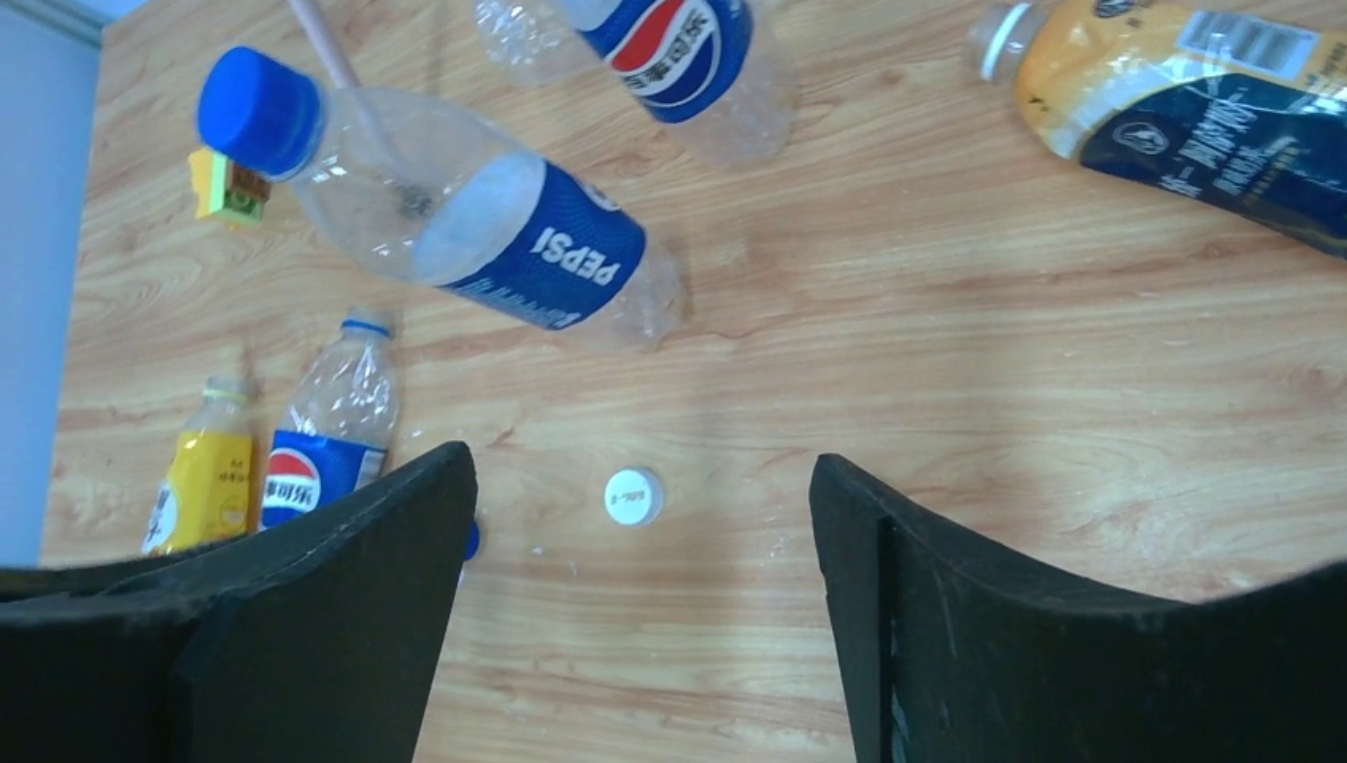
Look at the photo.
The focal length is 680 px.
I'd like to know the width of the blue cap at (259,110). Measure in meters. 0.032
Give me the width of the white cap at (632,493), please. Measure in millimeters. 31
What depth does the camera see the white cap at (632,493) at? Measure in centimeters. 35.7
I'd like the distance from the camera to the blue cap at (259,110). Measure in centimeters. 17.5
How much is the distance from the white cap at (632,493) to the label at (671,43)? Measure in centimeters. 21.3
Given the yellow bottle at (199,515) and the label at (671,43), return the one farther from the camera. yellow bottle
